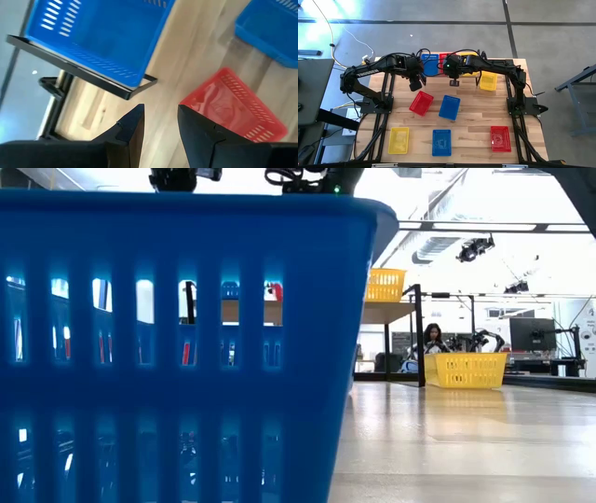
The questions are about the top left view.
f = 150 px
Estimate the distance from the camera to the red basket near column 233, row 110. In mm, please. A rough figure will do. It's about 327 mm away.
lateral delta fingertips to the red basket near column 233, row 110
In mm, please. A rough figure will do. Roughly 170 mm to the right for the red basket near column 233, row 110.
